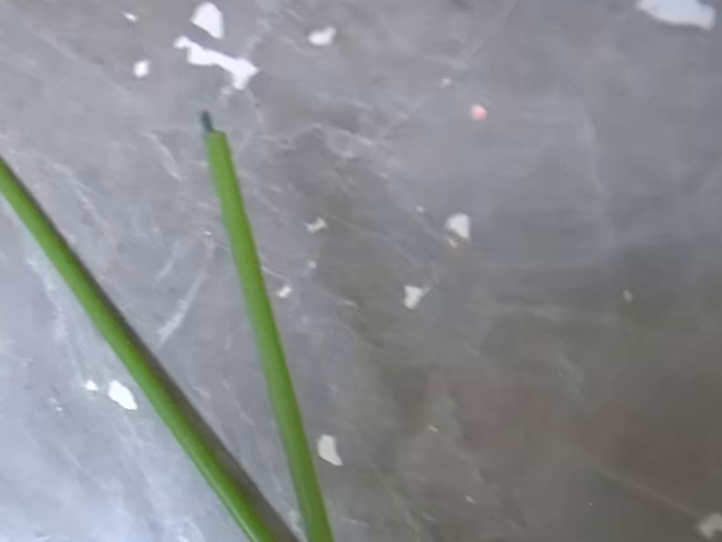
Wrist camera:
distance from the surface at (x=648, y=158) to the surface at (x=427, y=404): 6.5 cm
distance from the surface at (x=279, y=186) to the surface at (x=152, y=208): 3.4 cm
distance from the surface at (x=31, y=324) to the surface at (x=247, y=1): 9.9 cm
